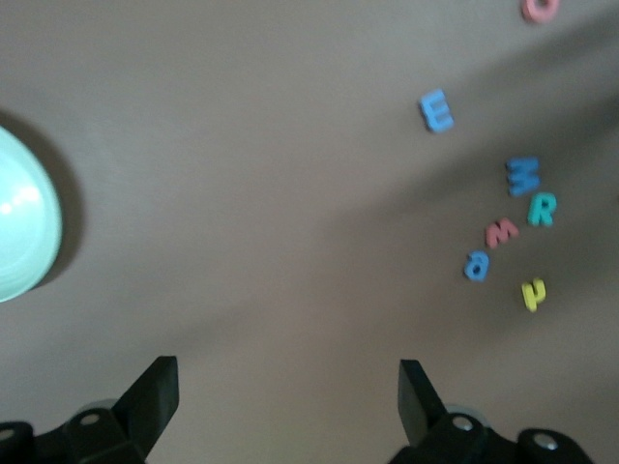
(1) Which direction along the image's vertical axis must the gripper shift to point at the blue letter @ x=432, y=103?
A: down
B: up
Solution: B
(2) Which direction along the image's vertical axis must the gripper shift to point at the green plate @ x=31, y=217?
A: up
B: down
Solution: A
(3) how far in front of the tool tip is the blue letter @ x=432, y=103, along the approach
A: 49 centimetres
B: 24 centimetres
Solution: B
